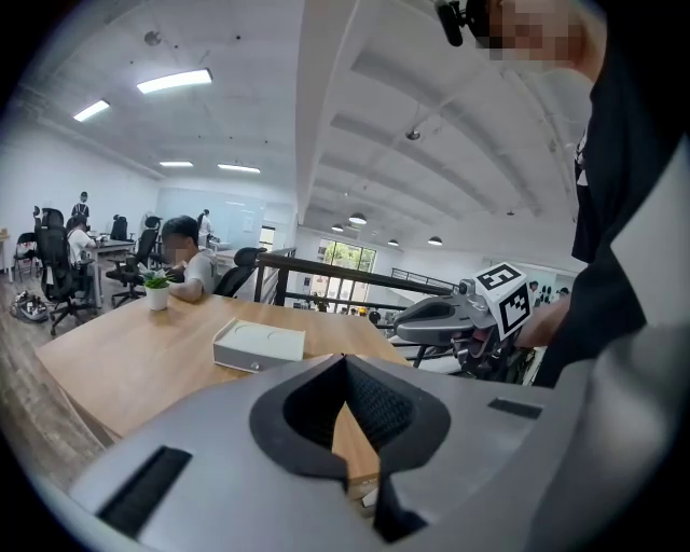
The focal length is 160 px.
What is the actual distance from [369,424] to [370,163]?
16.502ft

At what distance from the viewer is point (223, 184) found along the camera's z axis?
411.3 centimetres

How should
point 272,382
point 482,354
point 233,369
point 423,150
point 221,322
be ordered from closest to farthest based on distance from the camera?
point 272,382
point 482,354
point 233,369
point 221,322
point 423,150

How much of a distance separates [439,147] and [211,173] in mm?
6522

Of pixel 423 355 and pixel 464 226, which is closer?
pixel 423 355

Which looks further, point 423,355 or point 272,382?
point 423,355

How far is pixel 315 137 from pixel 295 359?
1.872 meters

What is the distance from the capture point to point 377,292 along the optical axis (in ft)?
23.566

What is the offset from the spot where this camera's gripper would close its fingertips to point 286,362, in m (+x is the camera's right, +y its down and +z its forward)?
(-0.162, 0.170, 0.272)

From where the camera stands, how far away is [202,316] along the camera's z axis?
540 millimetres

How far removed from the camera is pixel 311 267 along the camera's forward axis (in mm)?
1048

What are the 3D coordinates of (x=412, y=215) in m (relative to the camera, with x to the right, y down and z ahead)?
(2.519, -2.345, 5.651)

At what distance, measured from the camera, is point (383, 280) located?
119.9 centimetres

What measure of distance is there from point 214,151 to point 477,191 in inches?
315.09

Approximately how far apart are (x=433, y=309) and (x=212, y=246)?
210.07 inches

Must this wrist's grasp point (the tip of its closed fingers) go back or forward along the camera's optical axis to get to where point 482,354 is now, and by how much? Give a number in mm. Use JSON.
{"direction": "forward", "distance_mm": 66}

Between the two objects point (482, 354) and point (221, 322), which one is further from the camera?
point (221, 322)

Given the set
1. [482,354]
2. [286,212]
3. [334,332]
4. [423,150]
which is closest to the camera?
[482,354]

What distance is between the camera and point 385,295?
23.512 feet

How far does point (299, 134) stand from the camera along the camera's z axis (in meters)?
1.271

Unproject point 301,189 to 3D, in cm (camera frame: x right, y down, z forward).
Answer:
(-87.5, -175.4, 294.6)

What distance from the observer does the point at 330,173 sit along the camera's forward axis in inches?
180.44

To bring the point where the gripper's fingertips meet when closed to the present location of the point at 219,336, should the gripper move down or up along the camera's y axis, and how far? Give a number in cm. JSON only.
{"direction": "down", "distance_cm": 10.9}

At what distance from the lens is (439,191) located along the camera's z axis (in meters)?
4.301

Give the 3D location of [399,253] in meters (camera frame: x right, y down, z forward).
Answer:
(2.464, -1.067, 7.168)

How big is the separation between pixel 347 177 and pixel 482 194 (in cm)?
422.7

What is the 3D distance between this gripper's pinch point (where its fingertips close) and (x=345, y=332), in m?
0.692
